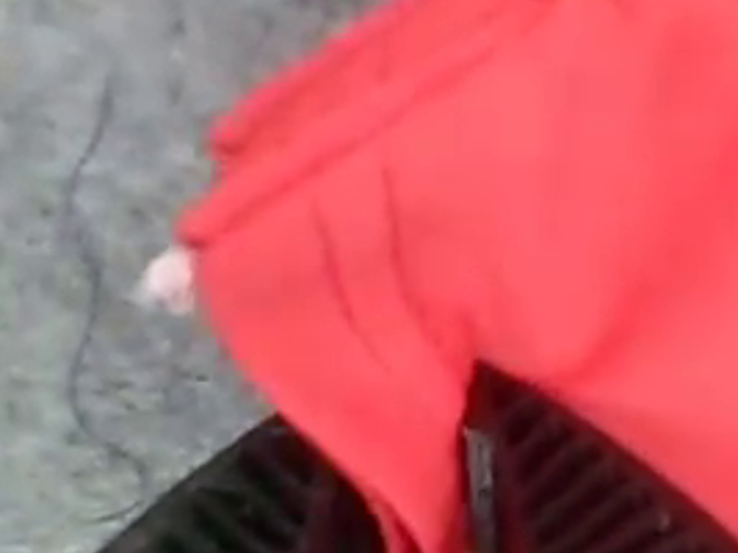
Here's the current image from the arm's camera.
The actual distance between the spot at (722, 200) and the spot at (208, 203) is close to 4.5 cm.
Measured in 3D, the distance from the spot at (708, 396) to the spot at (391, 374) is 3.0 cm.
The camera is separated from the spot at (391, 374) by 11.4 cm.
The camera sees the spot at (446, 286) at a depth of 11.2 cm.
